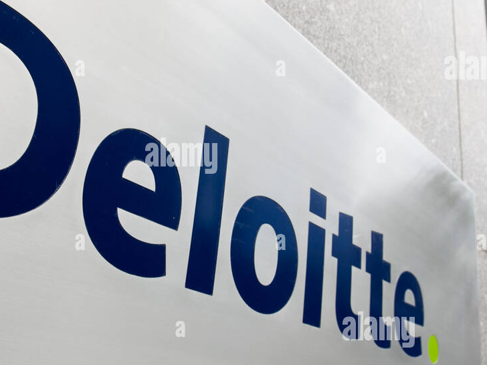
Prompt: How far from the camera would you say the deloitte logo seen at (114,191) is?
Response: Depth: 85.0cm.

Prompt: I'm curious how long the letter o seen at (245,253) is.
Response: 16.0cm.

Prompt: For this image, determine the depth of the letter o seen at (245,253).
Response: 99.9cm or so.

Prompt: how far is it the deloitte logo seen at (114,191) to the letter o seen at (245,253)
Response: Around 23.6cm, point to point.

